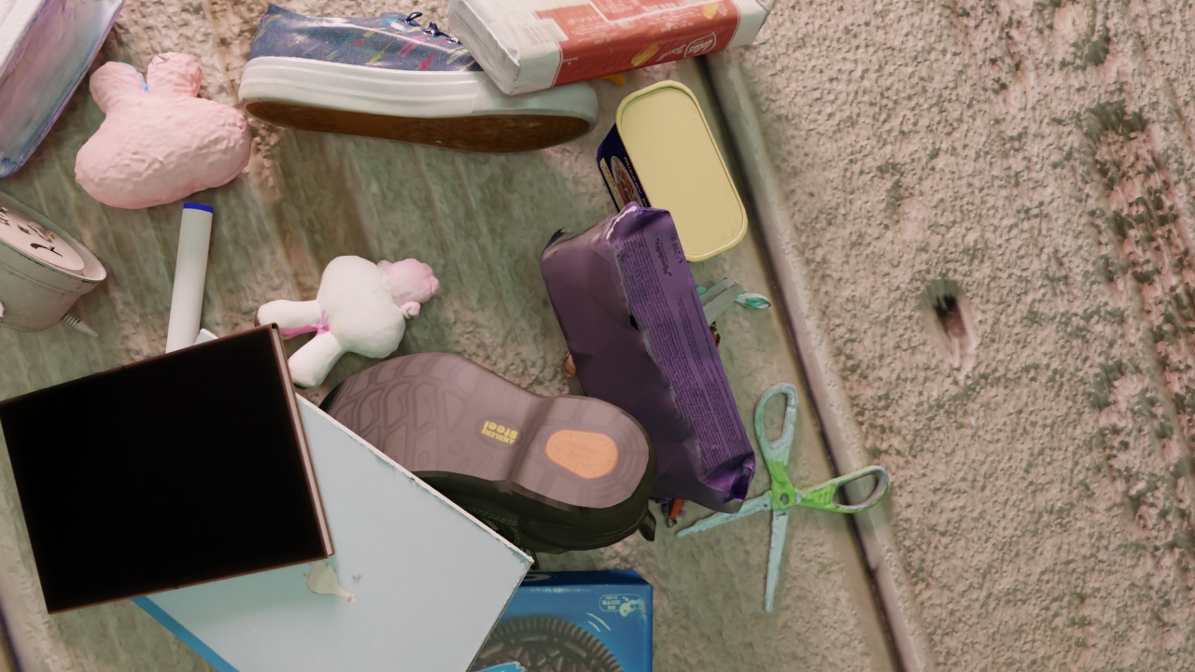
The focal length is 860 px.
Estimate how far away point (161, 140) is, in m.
0.534
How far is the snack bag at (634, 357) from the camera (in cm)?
56.1
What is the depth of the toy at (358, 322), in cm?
57.8
